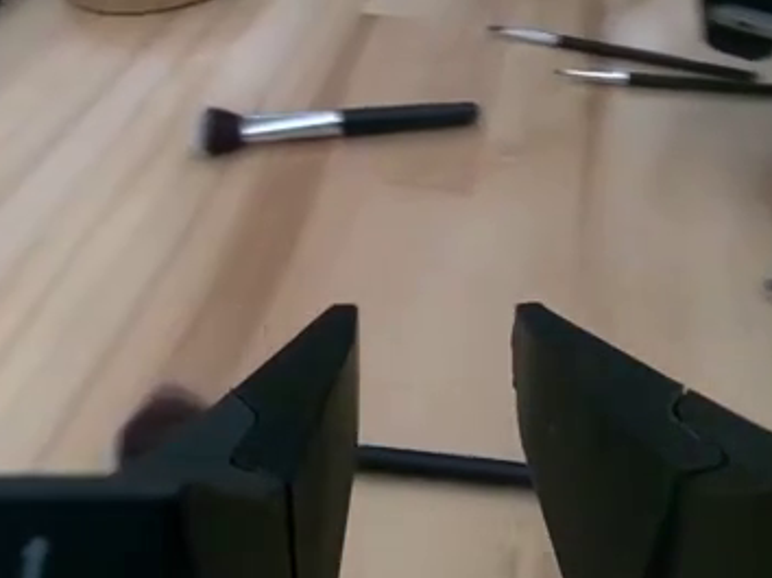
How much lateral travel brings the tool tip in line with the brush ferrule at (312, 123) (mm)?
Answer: 40 mm to the left, more or less.
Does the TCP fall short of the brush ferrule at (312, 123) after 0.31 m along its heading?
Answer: No.
